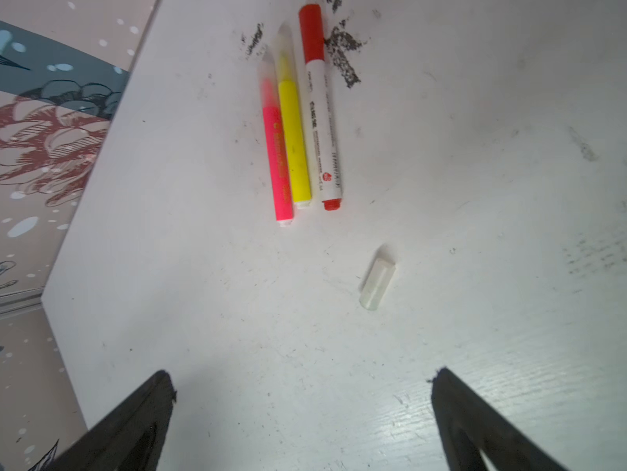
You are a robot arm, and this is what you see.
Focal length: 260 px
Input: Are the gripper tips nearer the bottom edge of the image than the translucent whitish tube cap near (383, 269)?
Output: Yep.
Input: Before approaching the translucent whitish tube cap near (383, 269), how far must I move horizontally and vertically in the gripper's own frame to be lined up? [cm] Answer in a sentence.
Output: To line the gripper up with the translucent whitish tube cap near (383, 269) in its own frame, it should move 5.9 centimetres to the right and 2.2 centimetres down.
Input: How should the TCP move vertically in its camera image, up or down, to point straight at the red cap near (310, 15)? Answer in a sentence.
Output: To point right at the red cap near (310, 15), the image-frame shift for the gripper is up.
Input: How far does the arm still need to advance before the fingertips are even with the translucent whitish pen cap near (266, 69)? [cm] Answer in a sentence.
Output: The fingertips would draw level with the translucent whitish pen cap near (266, 69) after a forward move of 21.3 centimetres.
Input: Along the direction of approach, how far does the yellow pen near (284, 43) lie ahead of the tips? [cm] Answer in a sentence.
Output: Only counting the approach direction, the yellow pen near (284, 43) is forward of the fingertip plane by 20.8 centimetres.
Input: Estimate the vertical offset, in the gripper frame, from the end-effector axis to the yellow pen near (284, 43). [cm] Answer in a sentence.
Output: The up/down move of the end effector in its own frame that lines it up with the yellow pen near (284, 43) is 12.2 centimetres up.
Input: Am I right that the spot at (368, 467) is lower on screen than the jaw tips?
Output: Yep.
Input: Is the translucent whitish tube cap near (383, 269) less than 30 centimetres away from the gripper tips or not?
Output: Yep
